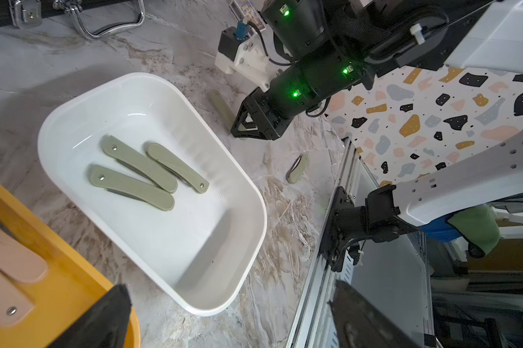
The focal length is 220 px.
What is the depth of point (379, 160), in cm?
71.0
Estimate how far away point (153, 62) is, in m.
0.340
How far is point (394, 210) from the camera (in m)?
0.407
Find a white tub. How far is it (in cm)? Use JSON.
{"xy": [194, 245], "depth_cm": 29.1}
